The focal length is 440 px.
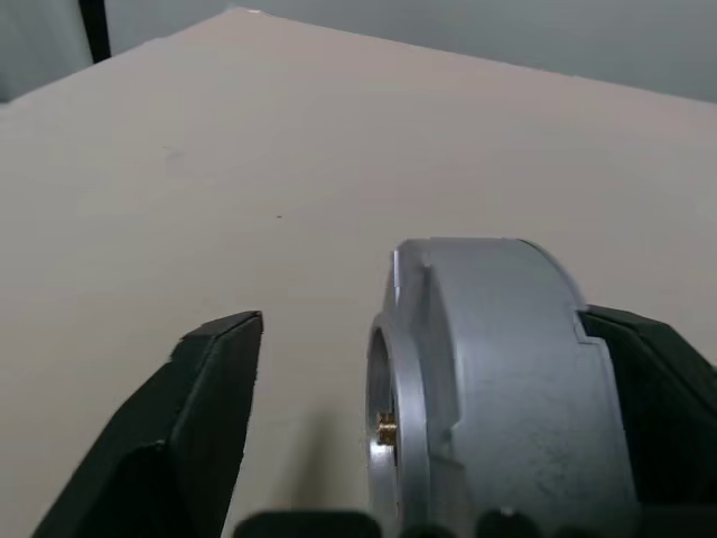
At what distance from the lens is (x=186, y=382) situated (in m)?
0.067

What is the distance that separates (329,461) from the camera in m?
0.124

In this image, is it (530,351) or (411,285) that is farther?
(411,285)

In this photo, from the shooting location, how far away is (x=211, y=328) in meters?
0.086

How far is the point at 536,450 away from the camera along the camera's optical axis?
0.062m

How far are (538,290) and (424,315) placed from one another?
0.82 inches

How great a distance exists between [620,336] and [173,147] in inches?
9.57

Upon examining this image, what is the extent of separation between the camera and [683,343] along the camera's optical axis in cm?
7.0

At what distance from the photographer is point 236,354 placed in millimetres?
82

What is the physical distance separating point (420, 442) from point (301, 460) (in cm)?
6.1

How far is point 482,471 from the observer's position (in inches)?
2.40

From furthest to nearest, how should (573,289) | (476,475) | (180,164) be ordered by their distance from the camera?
(180,164) → (573,289) → (476,475)

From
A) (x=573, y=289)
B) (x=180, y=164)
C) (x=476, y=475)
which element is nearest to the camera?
(x=476, y=475)

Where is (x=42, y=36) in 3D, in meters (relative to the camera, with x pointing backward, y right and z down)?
(-0.887, -0.650, -0.488)

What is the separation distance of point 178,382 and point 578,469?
60 mm

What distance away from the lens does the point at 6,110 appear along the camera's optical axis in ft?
0.808

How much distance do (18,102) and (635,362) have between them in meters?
0.329

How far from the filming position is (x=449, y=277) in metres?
0.079

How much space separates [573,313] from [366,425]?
75mm

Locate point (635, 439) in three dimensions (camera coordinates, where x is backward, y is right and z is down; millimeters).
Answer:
(-69, 44, 26)

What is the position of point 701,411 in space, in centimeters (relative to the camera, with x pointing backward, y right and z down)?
(-5.9, 4.6, 1.9)

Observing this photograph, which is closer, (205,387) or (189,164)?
(205,387)

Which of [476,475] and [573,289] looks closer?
[476,475]
